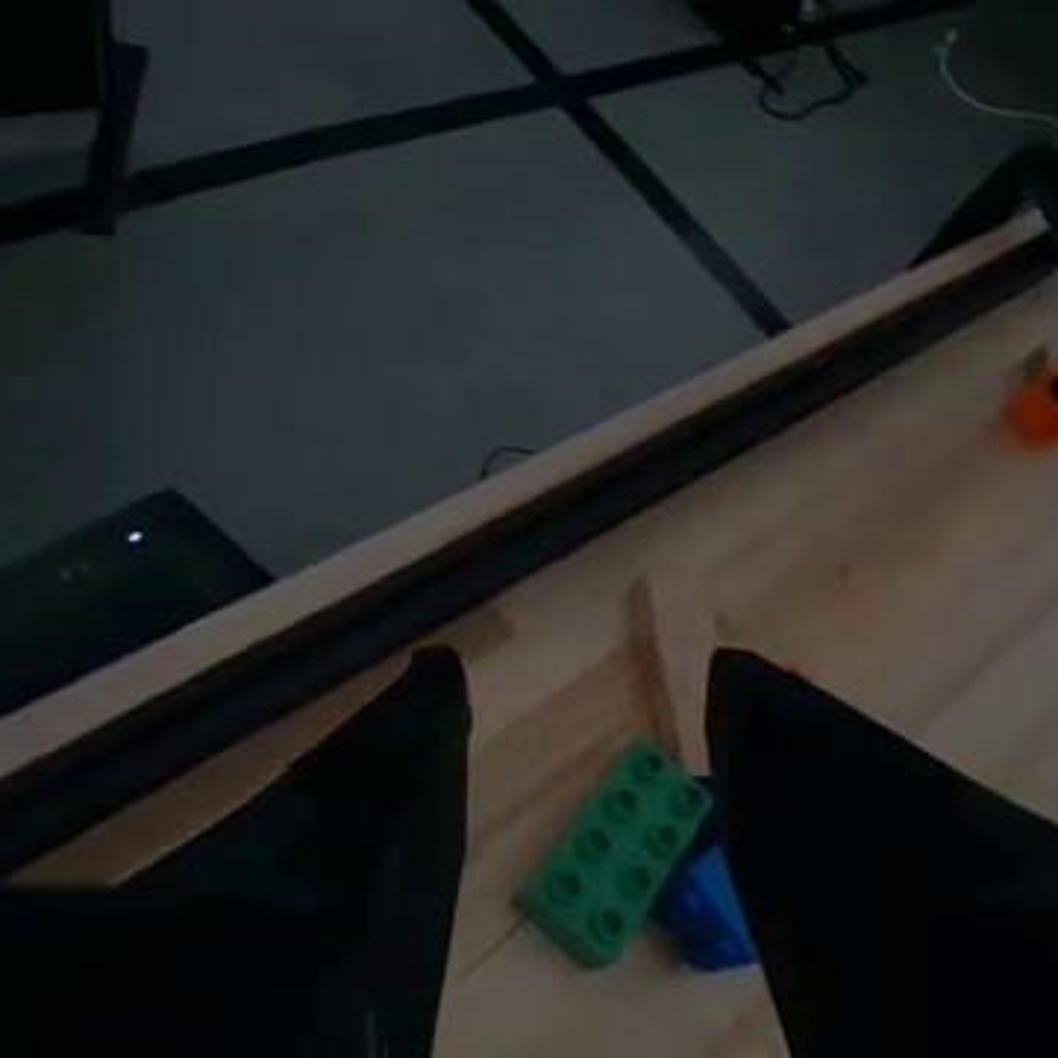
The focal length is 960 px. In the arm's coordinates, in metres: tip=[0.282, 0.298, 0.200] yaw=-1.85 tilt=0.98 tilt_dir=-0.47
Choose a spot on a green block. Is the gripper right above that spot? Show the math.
Green block: pixel (586, 897)
Where the gripper would land: (357, 993)
Gap right in the image ≈ 0.062 m
Gap up in the image ≈ 0.025 m
Image right, in the arm's axes = (cos(yaw), sin(yaw)) = (cos(-1.85), sin(-1.85)) = (-0.276, -0.961)
Image up, in the arm's axes = (-sin(yaw), cos(yaw)) = (0.961, -0.276)
Move = gap right * image right + gap up * image up = 0.062 * (-0.276, -0.961) + 0.025 * (0.961, -0.276) = (0.007, -0.066) m
New position = tip + move = (0.282, 0.298) + (0.007, -0.066) = (0.289, 0.232) m
Length of the move = sqrt(0.007^2 + (-0.066)^2) = 0.066 m
Lined up (within 0.02 m)? 0.066 >= 0.02, so no
